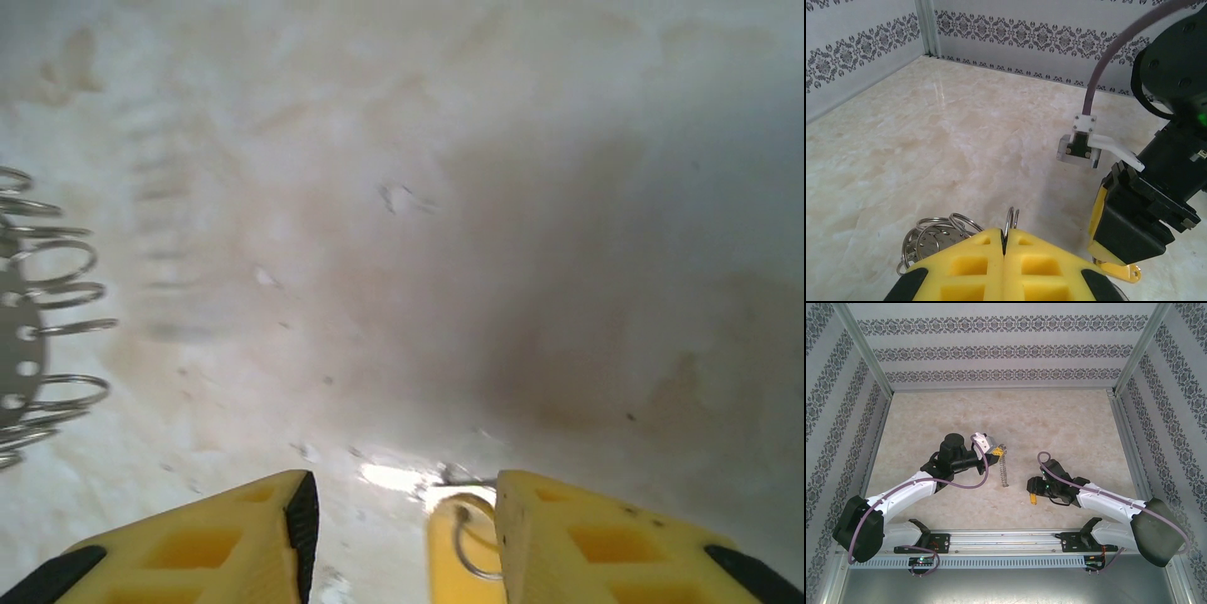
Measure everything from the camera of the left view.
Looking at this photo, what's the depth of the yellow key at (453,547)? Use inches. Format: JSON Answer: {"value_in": 4.9}
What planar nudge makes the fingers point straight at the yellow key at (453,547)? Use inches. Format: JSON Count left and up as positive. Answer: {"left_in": -0.5, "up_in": -1.4}
